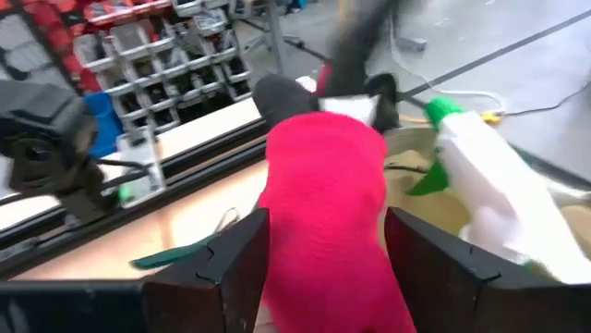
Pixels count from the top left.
**Is the robot's tool lined up with the green-and-white spray bottle near (480, 200), allowing 30 millimetres of error? Reply YES or NO.**
NO

**how do i move the hand so it points straight at the red-black gloves near (322, 213), left/right and up/down
(Unit: mm)**
1 millimetre to the left, then 2 millimetres up

**Determine the axial distance between the fingertips and the green-and-white spray bottle near (480, 200). (Unit: mm)**
15 millimetres

